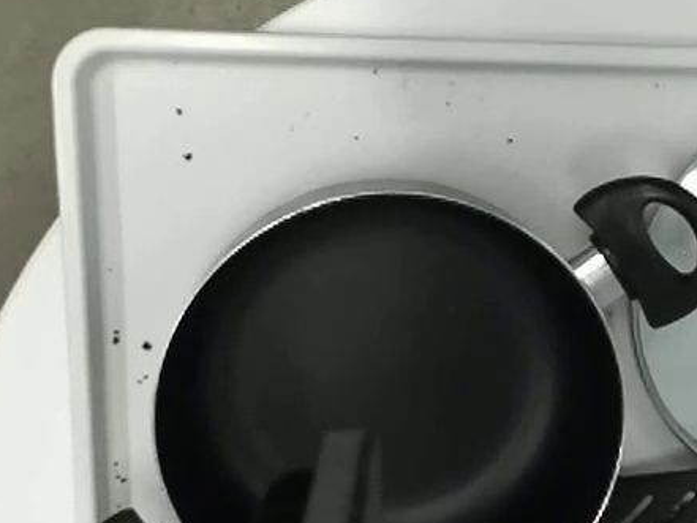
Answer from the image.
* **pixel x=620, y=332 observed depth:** 0.70 metres
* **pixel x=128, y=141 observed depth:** 0.69 metres
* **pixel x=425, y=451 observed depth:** 0.71 metres
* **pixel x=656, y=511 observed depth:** 0.69 metres
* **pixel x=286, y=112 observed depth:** 0.69 metres
